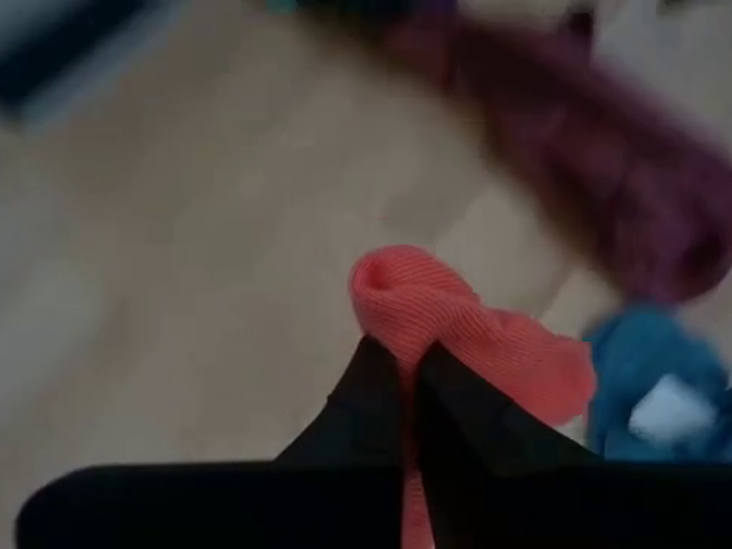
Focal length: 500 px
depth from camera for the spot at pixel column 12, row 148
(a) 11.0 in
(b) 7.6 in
a
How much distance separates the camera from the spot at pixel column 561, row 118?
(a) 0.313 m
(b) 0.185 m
a
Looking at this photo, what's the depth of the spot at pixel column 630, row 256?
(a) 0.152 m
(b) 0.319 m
b
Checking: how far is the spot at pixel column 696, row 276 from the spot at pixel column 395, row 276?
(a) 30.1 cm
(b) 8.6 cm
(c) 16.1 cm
a
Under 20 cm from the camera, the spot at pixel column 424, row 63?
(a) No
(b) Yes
a
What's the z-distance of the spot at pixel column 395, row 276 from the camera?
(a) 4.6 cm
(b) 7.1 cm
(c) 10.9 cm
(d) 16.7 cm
c
